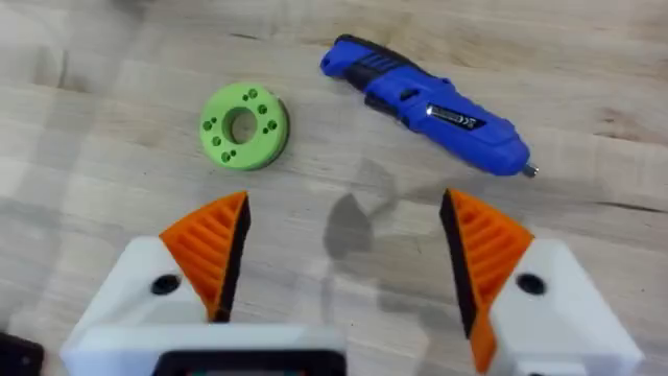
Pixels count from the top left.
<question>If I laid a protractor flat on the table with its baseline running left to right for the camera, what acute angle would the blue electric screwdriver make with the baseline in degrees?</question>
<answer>34</answer>
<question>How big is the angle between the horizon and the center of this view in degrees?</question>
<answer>79</answer>
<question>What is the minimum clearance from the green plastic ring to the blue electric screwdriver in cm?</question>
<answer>5.2</answer>
